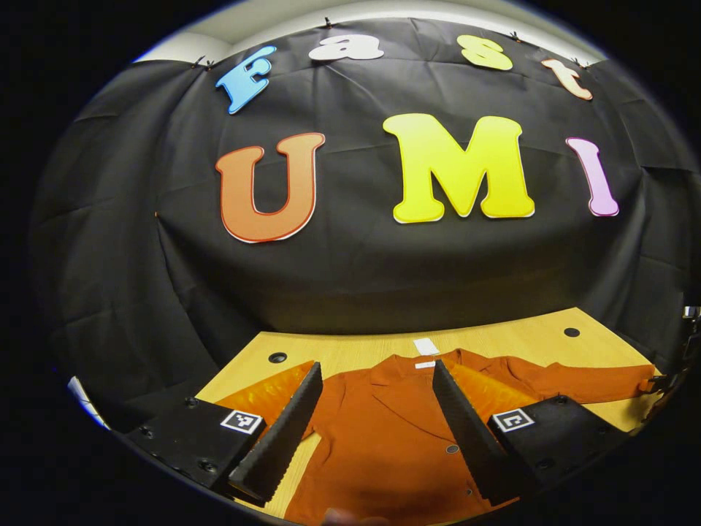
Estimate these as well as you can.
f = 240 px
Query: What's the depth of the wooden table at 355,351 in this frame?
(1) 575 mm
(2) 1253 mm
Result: 1
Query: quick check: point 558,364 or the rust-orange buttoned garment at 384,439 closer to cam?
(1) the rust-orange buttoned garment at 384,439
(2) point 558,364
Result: 1
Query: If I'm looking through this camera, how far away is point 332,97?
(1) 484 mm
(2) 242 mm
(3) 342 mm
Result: 1
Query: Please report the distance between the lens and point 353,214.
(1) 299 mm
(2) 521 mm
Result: 2
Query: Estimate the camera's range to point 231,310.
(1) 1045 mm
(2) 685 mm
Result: 2
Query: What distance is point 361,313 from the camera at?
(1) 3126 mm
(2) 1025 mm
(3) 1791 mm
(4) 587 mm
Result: 4
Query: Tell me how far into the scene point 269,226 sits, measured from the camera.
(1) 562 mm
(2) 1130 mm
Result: 1
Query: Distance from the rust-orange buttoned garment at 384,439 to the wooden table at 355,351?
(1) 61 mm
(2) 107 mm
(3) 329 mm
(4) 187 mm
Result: 3
